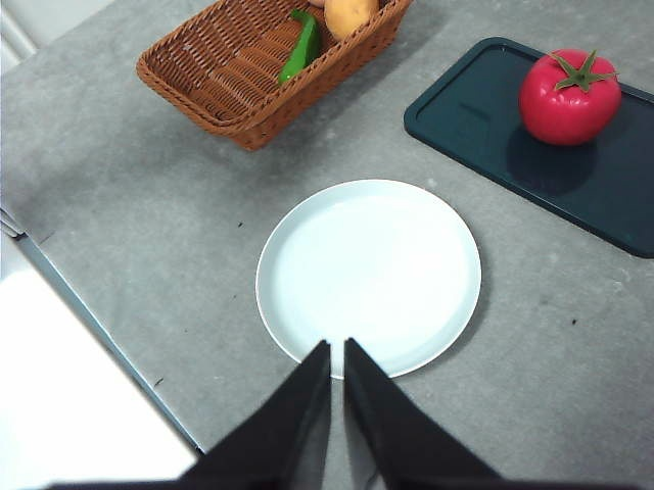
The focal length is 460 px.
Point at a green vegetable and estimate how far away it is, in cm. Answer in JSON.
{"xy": [302, 47], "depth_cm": 51.6}
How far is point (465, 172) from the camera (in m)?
0.436
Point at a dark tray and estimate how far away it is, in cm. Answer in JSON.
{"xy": [470, 117], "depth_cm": 46.3}
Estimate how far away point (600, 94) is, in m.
0.374
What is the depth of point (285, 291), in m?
0.397
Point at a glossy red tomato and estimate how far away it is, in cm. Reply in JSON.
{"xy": [568, 97], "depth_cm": 37.8}
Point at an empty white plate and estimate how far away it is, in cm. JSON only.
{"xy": [368, 275], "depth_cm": 39.3}
